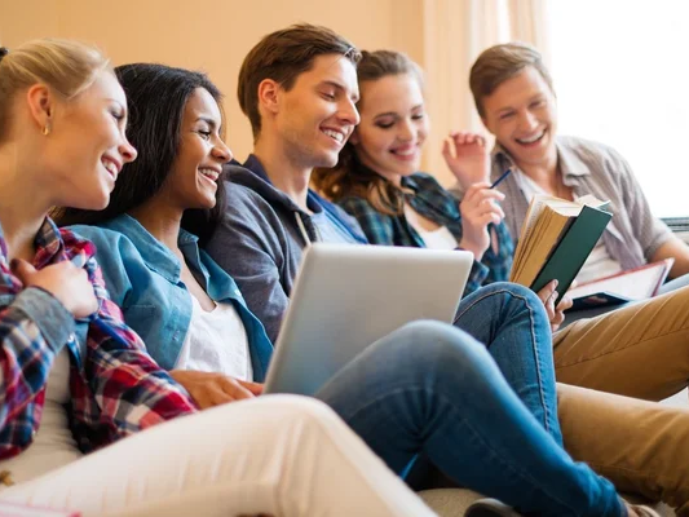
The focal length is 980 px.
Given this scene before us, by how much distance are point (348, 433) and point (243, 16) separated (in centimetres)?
258

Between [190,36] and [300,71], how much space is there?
1.40 meters

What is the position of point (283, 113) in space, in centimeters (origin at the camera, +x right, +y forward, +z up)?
(-12, 202, 30)

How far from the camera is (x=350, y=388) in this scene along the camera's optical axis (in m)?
1.10

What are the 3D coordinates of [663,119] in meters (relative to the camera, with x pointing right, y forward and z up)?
(1.06, 3.26, 0.46)

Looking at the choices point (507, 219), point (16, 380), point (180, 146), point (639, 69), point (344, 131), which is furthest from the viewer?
point (639, 69)

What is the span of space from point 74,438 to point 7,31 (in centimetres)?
233

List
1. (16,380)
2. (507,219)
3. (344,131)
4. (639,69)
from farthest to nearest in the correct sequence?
(639,69) → (507,219) → (344,131) → (16,380)

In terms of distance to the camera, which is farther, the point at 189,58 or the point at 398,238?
the point at 189,58

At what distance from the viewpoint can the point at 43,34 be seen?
3.25m

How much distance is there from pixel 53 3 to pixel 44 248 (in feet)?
7.38

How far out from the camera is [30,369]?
3.46ft

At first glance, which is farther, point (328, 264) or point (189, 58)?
point (189, 58)

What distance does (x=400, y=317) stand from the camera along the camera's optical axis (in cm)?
125

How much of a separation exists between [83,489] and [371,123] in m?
1.51

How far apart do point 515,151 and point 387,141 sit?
0.43 metres

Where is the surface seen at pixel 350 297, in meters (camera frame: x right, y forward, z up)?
(0.01, 1.15, -0.05)

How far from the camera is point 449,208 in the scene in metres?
2.39

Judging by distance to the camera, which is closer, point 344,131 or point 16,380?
point 16,380

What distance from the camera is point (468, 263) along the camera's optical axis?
1.28 metres

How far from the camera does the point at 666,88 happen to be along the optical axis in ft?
10.6

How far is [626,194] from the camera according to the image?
2.59 metres

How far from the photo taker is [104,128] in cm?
126
